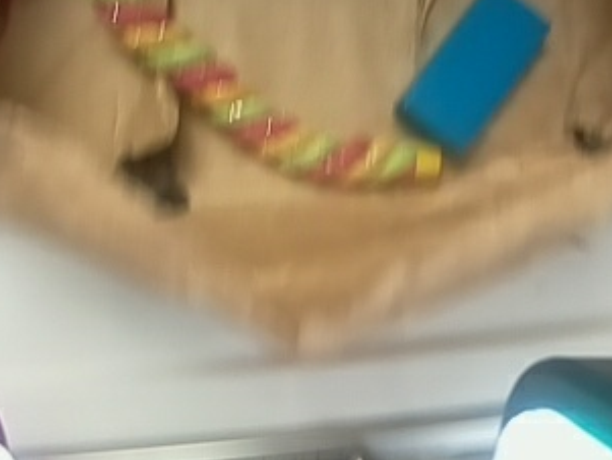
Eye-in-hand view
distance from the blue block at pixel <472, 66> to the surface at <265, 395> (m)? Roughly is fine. Approximately 0.15 metres
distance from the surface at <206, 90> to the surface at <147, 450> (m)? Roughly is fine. Approximately 0.14 metres
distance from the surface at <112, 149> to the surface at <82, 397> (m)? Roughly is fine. Approximately 0.10 metres
